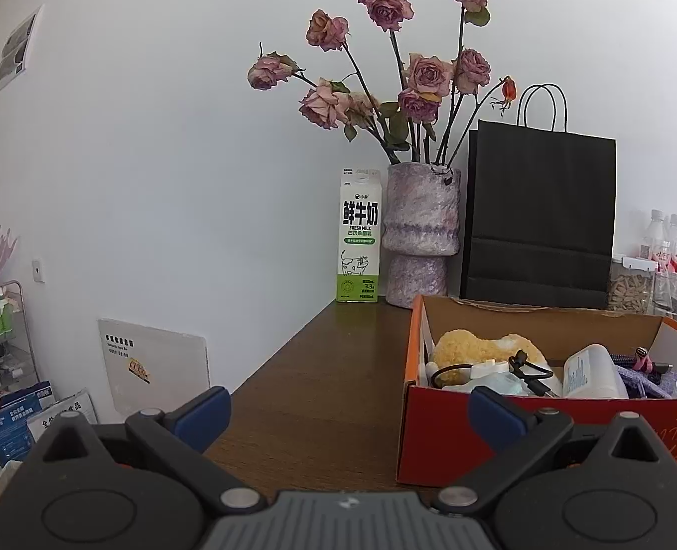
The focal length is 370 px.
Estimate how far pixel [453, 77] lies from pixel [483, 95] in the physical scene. Close to 7.0 inches.
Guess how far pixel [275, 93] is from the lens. About 28.8 inches.
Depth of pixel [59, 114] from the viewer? 36.3 inches, roughly.
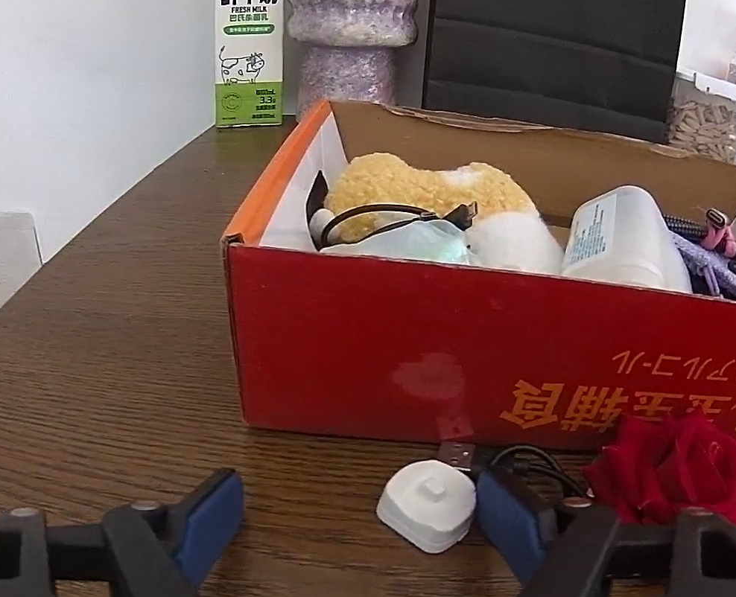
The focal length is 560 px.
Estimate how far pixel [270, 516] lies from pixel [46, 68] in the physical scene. Close to 29.4 inches.
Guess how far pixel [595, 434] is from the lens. About 7.0 inches.
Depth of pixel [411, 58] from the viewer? 22.6 inches, roughly.
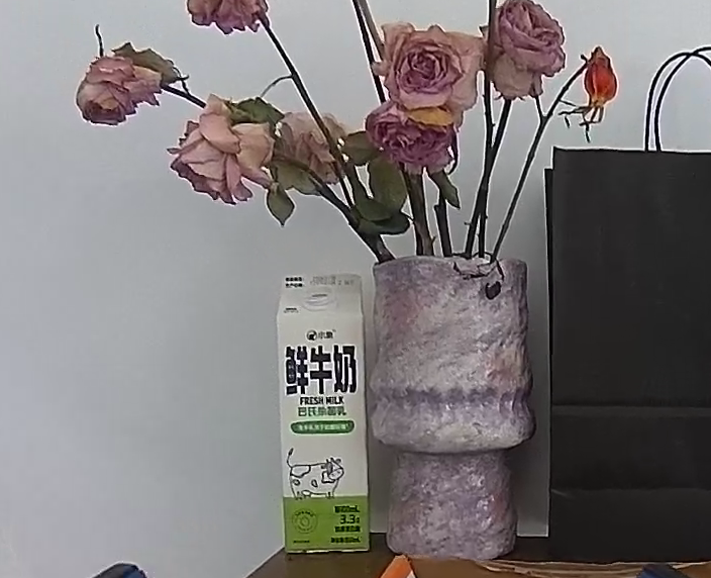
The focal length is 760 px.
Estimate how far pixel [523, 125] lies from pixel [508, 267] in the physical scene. Close to 6.3 inches.
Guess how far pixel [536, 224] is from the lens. About 26.0 inches.
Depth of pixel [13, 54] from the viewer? 33.3 inches, roughly.
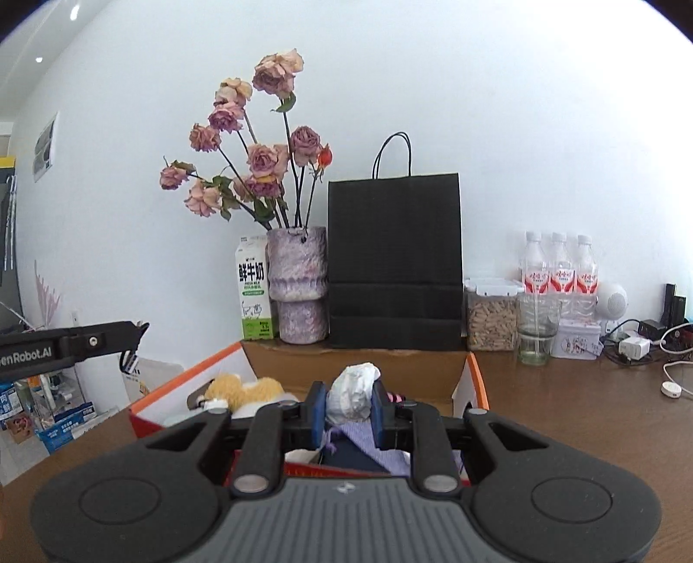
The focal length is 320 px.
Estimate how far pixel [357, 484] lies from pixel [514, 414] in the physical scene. Close to 14.9 inches.
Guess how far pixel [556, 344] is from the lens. About 19.8 inches.
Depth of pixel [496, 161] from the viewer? 22.5 inches, roughly.
